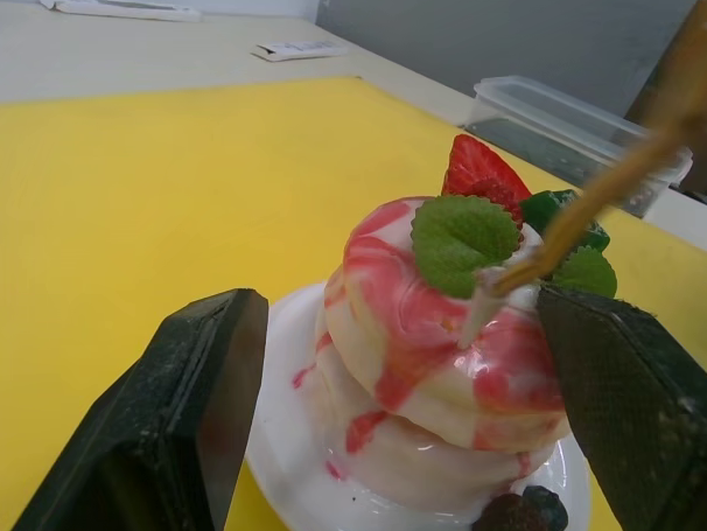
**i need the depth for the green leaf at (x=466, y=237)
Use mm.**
Approx. 103 mm.

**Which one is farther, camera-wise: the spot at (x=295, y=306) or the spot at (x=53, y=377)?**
The spot at (x=295, y=306).

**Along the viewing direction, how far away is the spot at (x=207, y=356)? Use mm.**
Approx. 66 mm.

